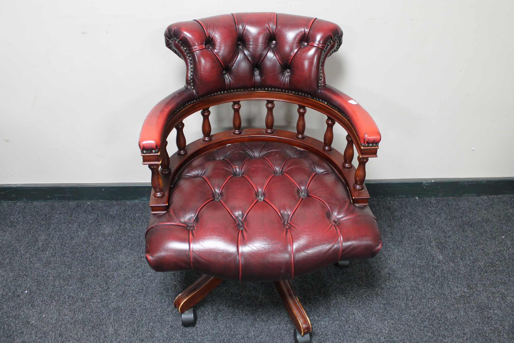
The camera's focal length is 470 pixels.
(1) Please report the distance between the lens and the mahogany wood frame @ column 256, row 135.
Solution: 4.5 feet
(2) If I'm looking through this camera, how far away is the swivel base @ column 212, row 282?
Solution: 4.3 feet
(3) What's the z-distance of the leather armrest @ column 352, row 114 from the camera?
Solution: 3.7 feet
(4) I wonder if the point at column 228, row 260 is further away from the camera than the deep buttoned upholstery @ column 254, row 66. Reply YES or NO.
Solution: NO
(5) Compute the depth of the red leather armchair @ column 257, row 167 in camera coordinates.
Solution: 4.1 feet
(6) Between the leather armrest @ column 352, row 114 and the mahogany wood frame @ column 256, row 135, what's the distance?
Solution: 1.1 feet
(7) Find the distance between the swivel base @ column 212, row 282 and the deep buttoned upholstery @ column 254, row 66.
Solution: 2.0 feet
